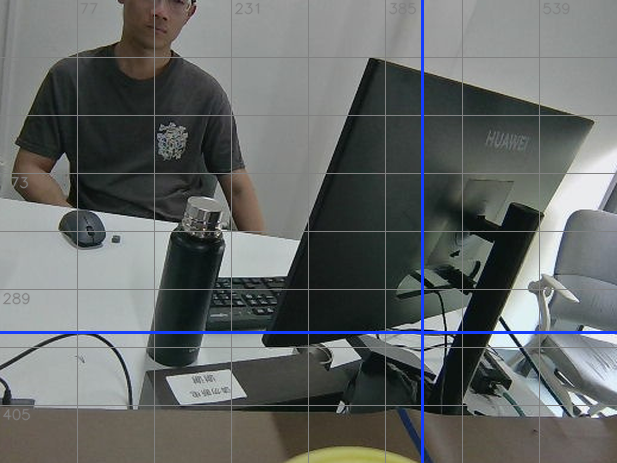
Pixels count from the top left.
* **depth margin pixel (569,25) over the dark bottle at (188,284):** 1.20 m
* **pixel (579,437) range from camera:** 0.66 m
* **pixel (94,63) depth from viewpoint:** 1.35 m
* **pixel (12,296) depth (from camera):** 0.77 m
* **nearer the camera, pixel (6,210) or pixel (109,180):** pixel (6,210)
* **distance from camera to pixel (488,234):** 0.69 m
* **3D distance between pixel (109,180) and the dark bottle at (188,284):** 0.82 m
